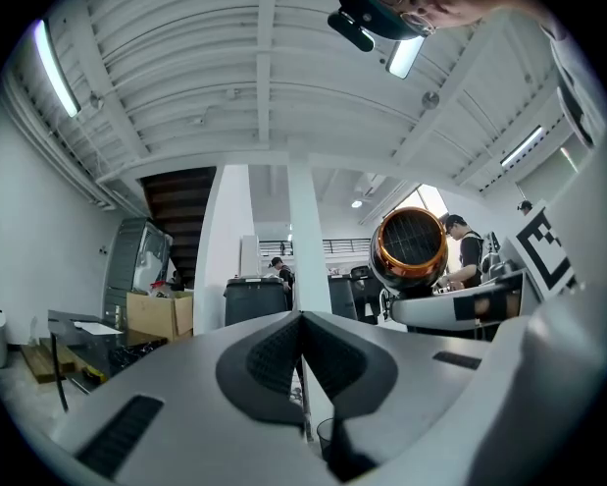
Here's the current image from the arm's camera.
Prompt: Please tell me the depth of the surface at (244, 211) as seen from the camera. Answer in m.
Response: Roughly 2.867 metres from the viewpoint.

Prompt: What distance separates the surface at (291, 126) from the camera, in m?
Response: Roughly 1.439 metres from the viewpoint.

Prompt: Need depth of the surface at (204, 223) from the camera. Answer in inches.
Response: The depth is 49.4 inches.

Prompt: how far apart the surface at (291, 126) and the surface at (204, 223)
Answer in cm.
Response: Roughly 144.2 centimetres.

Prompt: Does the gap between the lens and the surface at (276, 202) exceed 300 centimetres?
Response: Yes.

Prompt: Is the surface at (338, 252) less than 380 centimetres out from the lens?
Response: No.

